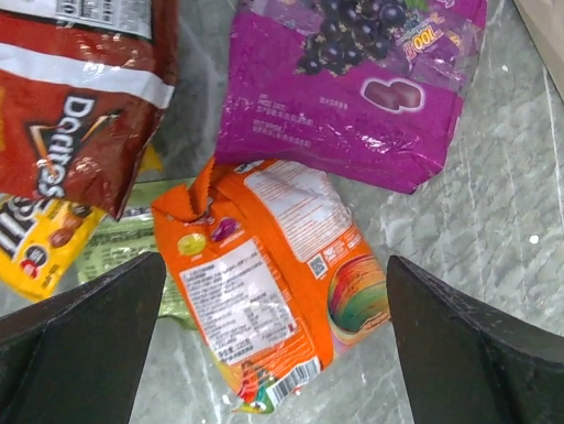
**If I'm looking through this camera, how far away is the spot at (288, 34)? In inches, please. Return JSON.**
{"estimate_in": 9.5}

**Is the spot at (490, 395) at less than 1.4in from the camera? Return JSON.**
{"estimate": false}

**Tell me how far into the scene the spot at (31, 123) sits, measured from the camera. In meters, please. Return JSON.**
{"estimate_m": 0.231}

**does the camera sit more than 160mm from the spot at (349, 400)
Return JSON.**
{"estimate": true}

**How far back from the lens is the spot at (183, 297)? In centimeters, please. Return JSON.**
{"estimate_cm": 24.5}

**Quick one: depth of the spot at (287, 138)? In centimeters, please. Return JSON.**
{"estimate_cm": 23.7}

